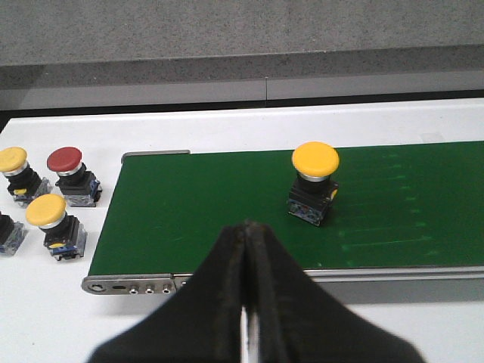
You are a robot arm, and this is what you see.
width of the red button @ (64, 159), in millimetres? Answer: 35 mm
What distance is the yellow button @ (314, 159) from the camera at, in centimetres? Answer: 32.2 cm
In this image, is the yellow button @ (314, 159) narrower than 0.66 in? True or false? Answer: False
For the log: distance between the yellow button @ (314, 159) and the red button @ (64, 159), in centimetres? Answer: 28.0 cm
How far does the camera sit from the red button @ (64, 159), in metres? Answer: 0.421 m
